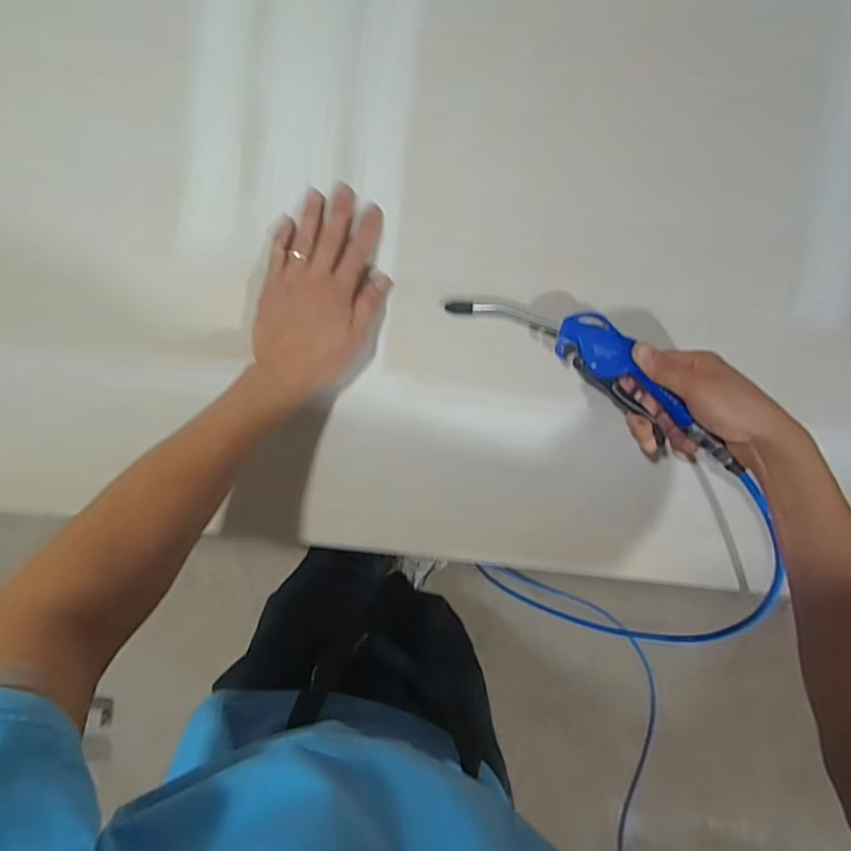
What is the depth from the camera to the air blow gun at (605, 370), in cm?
49.7
